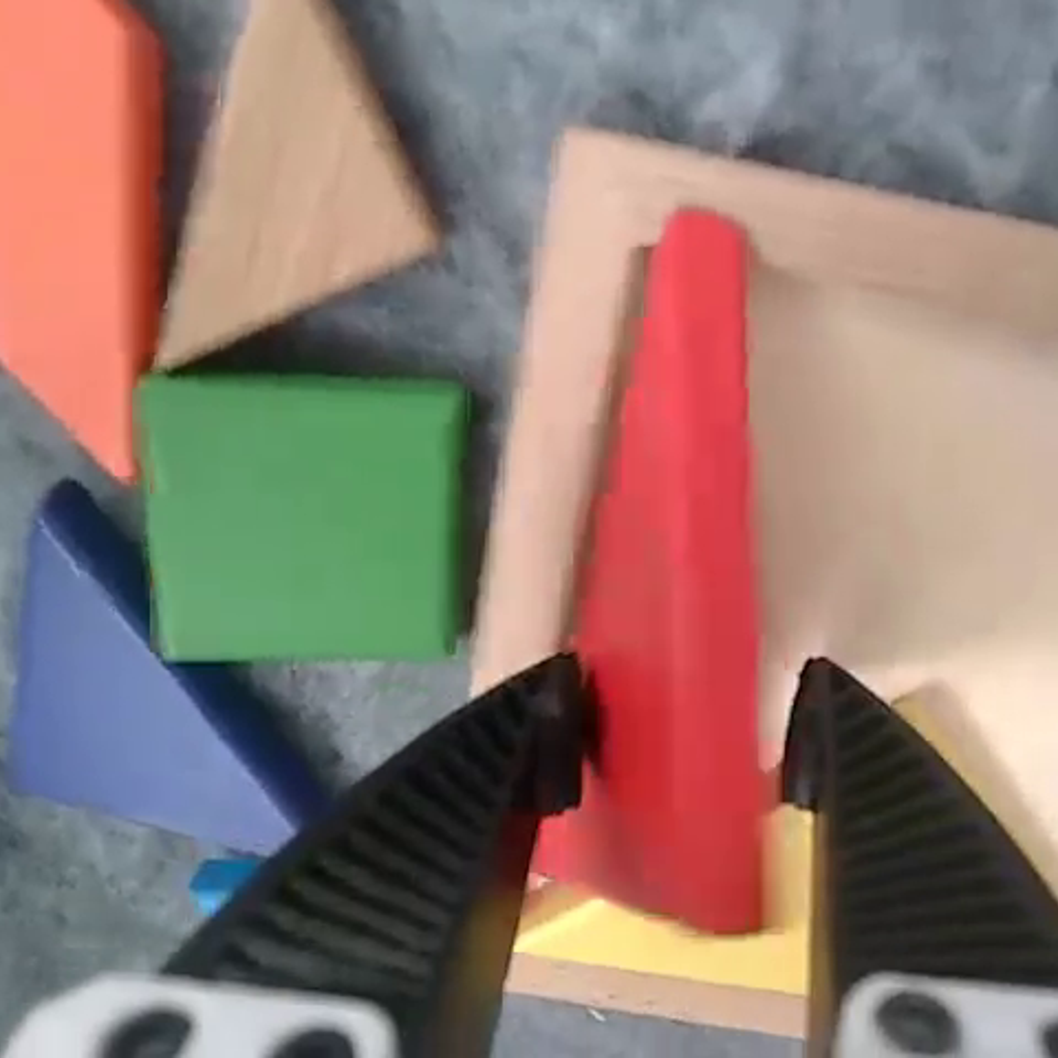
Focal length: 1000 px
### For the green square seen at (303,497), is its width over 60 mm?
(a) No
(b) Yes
(a) No

